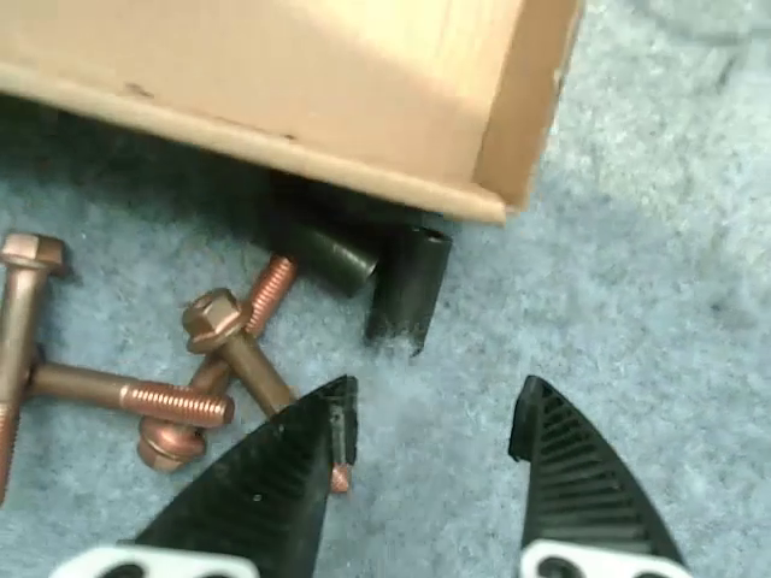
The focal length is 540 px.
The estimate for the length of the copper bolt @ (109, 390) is 0.06 metres.
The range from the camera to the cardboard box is 0.15 metres.
